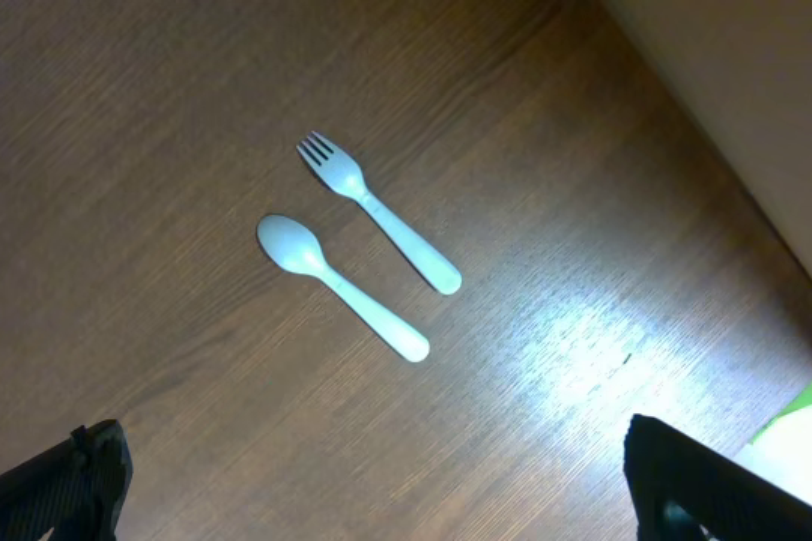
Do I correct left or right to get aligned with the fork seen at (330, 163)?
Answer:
left
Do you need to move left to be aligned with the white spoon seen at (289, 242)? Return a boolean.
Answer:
true
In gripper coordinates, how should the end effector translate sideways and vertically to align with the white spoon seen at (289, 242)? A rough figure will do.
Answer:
6 cm to the left / 6 cm down
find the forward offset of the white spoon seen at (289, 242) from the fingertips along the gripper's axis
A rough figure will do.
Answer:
about 26 cm
